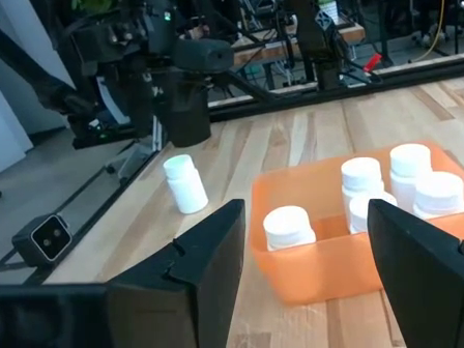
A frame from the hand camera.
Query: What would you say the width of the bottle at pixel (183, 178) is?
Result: approximately 3.9 cm
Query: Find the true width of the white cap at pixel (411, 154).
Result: approximately 3.1 cm
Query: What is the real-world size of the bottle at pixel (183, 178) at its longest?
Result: approximately 7.7 cm
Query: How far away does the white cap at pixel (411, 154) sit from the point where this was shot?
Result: approximately 27.4 cm
